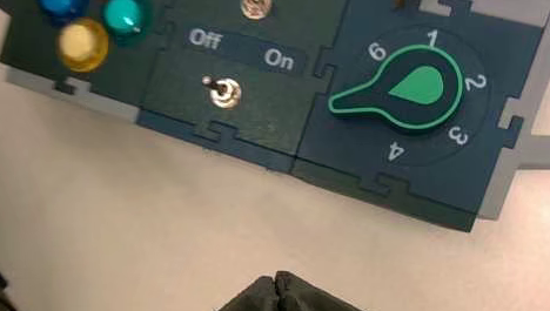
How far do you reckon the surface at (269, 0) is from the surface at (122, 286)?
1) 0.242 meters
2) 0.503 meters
1
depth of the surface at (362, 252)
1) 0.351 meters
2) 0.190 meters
1
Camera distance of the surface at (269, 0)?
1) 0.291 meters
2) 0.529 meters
1
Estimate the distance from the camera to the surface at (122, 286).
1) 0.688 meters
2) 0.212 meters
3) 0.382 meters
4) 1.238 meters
3
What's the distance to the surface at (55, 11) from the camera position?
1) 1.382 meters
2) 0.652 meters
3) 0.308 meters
3
